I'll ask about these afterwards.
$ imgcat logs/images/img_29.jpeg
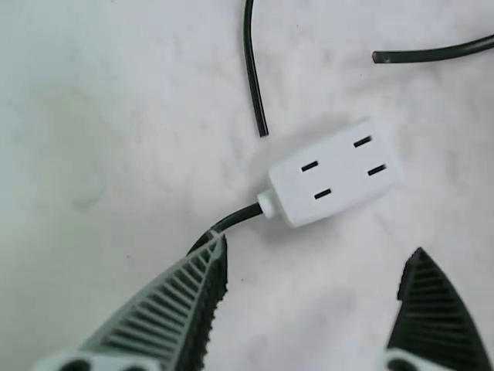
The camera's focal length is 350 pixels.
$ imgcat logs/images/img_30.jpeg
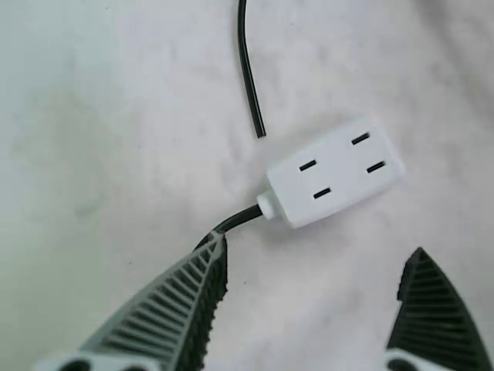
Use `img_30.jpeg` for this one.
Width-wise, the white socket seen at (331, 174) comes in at 27 millimeters.
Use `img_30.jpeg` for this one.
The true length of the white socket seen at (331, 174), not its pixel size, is 46 millimeters.
